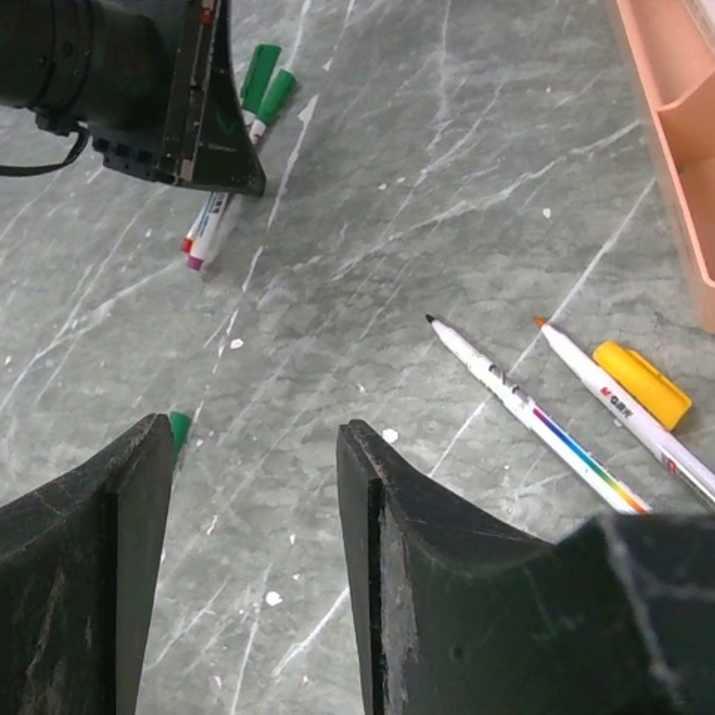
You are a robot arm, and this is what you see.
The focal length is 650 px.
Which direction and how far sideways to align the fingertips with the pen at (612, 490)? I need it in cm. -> right by 13.3 cm
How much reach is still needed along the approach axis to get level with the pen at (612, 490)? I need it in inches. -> 1.5 in
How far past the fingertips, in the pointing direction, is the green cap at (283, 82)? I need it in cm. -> 33.2 cm
